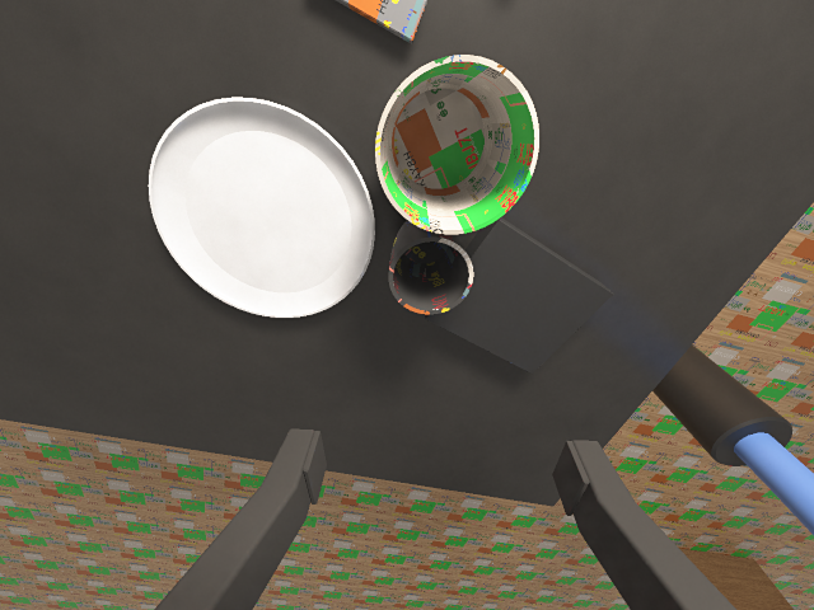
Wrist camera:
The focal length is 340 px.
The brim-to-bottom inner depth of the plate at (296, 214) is 0.4 inches.
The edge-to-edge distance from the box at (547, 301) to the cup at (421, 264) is 0.4 inches.
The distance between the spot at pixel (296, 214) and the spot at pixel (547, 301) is 9.1 inches.
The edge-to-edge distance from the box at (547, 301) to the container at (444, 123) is 1.3 inches.
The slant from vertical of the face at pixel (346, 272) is 69 deg.
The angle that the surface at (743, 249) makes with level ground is 0 deg.
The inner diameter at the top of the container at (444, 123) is 3.1 inches.
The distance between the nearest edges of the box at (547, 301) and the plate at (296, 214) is 2.7 inches.
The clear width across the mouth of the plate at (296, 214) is 6.9 inches.
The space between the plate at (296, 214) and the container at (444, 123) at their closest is 1.0 inches.
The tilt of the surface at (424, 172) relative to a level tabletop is 0 deg.
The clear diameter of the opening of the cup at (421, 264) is 2.0 inches.
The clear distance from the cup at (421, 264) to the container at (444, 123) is 0.3 inches.
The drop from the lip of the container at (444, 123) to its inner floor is 3.8 inches.
